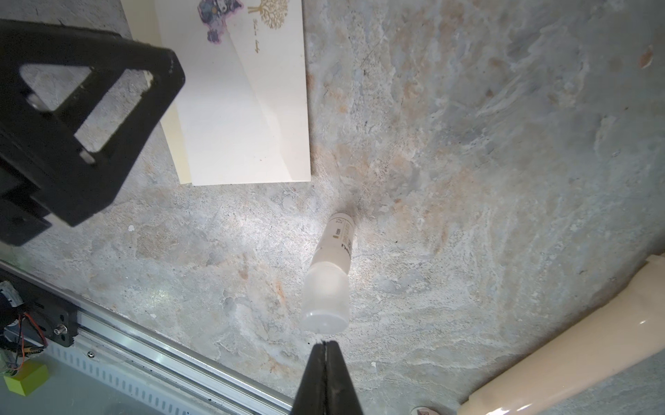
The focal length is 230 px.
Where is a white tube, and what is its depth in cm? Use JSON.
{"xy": [324, 319], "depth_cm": 11.2}
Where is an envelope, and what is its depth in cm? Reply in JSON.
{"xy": [241, 140], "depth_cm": 19.6}
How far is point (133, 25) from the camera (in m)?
0.193
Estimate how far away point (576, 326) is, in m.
0.193
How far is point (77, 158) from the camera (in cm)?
9.9
